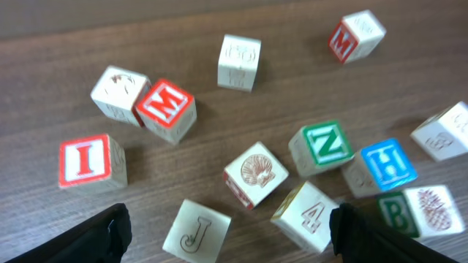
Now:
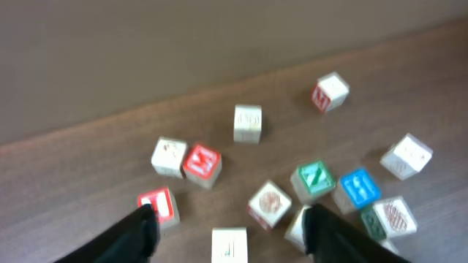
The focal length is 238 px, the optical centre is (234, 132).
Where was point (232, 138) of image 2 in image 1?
[216, 81]
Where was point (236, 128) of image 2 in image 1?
[222, 65]
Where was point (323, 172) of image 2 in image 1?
[338, 137]
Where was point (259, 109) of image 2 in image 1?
[257, 43]
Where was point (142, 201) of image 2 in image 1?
[67, 152]
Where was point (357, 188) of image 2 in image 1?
[385, 164]
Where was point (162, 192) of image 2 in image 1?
[99, 140]
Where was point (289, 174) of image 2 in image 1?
[289, 136]
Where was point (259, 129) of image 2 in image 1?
[253, 70]
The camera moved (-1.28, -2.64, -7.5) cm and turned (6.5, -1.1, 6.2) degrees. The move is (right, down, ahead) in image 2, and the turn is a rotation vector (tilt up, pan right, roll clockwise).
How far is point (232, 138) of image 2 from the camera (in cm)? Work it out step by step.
In image 1: (216, 81)
Lens distortion: small
With the camera's turn undone = (216, 81) rotated by (-6.5, 1.1, -6.2) degrees = (217, 111)
Parallax in y = 111 − 138 = -27 px
Pixels from centre = 111 − 132 = -21 px
Depth = (focal length × move down − pixels from centre × move ahead) / parallax = (238 × (-2.64) − (-21) × (-7.5)) / (-27) = (-628.32 − 157.5) / (-27) = -785.82 / (-27) = 29.1 cm
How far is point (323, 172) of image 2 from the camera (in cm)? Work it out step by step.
In image 1: (338, 137)
Lens distortion: small
With the camera's turn undone = (338, 137) rotated by (-6.5, 1.1, -6.2) degrees = (346, 153)
Parallax in x = 346 − 323 = 23 px
Pixels from centre = 346 − 234 = 112 px
Depth = (focal length × move right − pixels from centre × move ahead) / parallax = (238 × (-1.28) − 112 × (-7.5)) / 23 = (-304.64 − (-840)) / 23 = 535.36 / 23 = 23.3 cm
